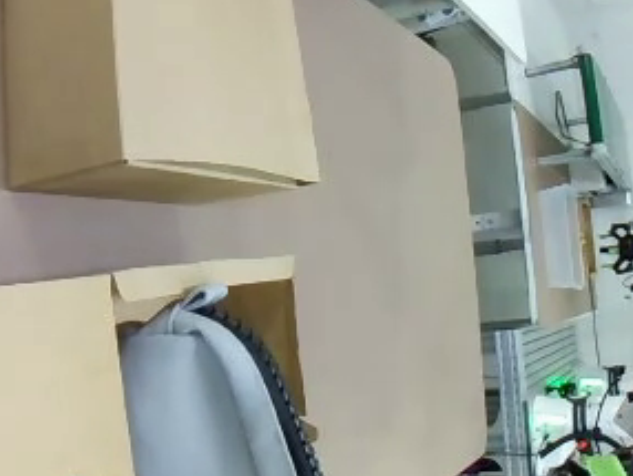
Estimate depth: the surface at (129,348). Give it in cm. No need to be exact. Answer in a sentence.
Its depth is about 40 cm.
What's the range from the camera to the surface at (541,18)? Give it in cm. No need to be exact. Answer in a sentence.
I'd say 216 cm.
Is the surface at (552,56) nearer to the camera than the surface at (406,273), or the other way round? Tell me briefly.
The surface at (406,273), I think.
